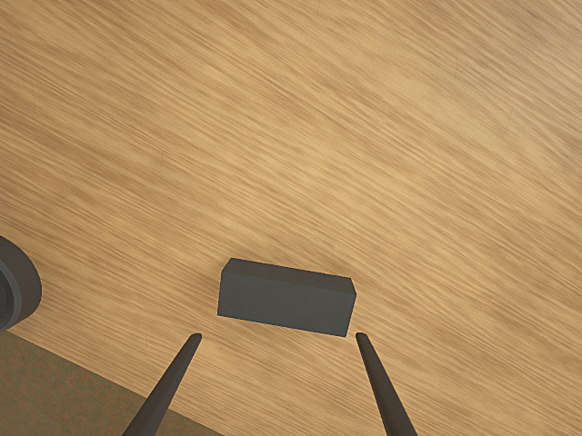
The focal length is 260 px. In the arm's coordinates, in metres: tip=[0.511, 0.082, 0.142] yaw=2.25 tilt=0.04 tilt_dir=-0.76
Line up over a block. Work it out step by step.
Block: at (286, 297)
Spot straight below the gripper: (285, 286)
Error right in the image ≈ 0.001 m
Error up in the image ≈ -0.008 m
Image right, in the arm's axes = (cos(yaw), sin(yaw)) = (cos(2.25), sin(2.25)) = (-0.628, 0.778)
Image up, in the arm's axes = (-sin(yaw), cos(yaw)) = (-0.778, -0.628)
Move = error right × image right + error up × image up = 0.001 × (-0.628, 0.778) + (-0.008) × (-0.778, -0.628) = (0.006, 0.006) m
Goal = tip + move = (0.511, 0.082) + (0.006, 0.006) = (0.517, 0.088) m
Distance to move = √(0.006² + 0.006²) = 0.008 m
Lined up already (within 0.02 m)? 0.008 < 0.02, so yes
